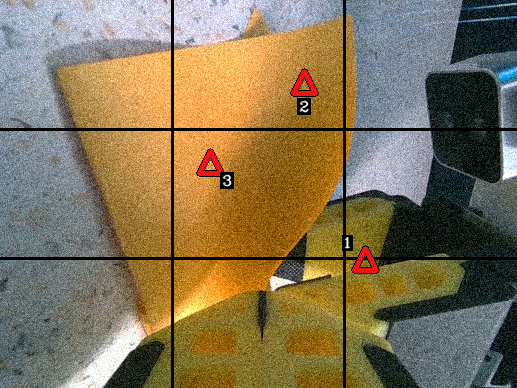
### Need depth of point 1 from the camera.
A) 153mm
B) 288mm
A) 153mm

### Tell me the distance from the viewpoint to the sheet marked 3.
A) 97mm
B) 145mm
A) 97mm

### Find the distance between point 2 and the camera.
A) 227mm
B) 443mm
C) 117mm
C) 117mm

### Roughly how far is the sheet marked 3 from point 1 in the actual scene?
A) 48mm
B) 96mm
B) 96mm

